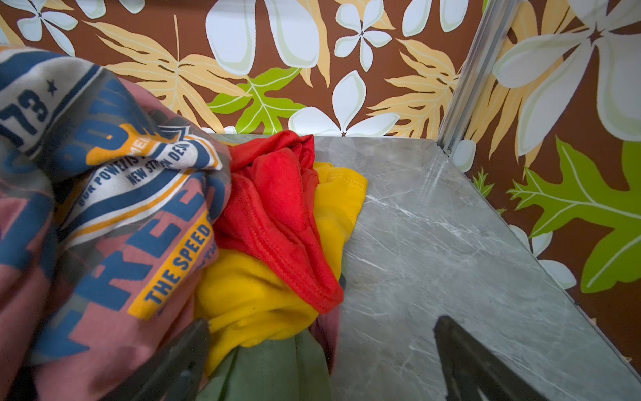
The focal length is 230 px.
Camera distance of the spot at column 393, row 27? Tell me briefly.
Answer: The z-distance from the camera to the spot at column 393, row 27 is 14.9 in.
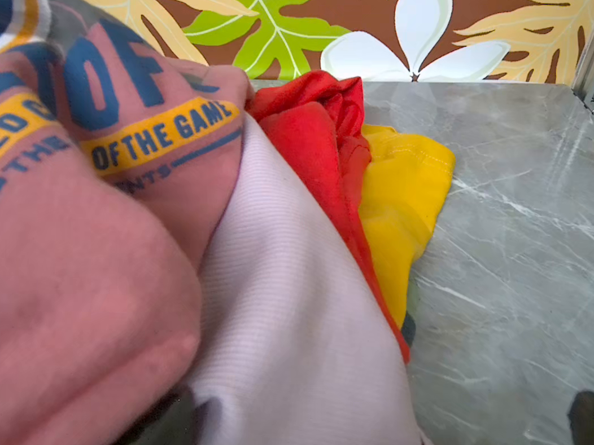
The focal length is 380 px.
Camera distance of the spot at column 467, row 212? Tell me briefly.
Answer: The z-distance from the camera to the spot at column 467, row 212 is 10.5 in.
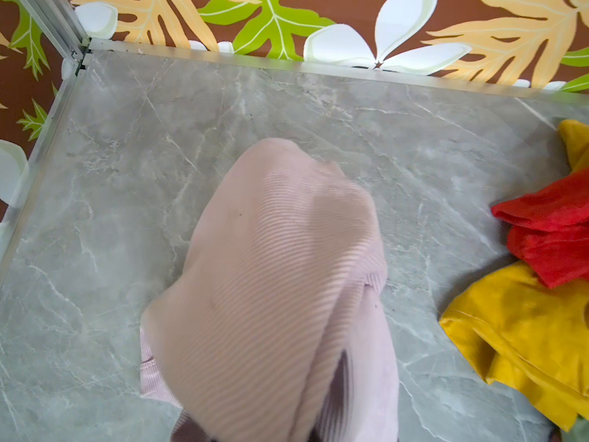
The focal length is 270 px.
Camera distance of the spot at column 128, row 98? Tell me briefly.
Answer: The z-distance from the camera to the spot at column 128, row 98 is 13.3 in.
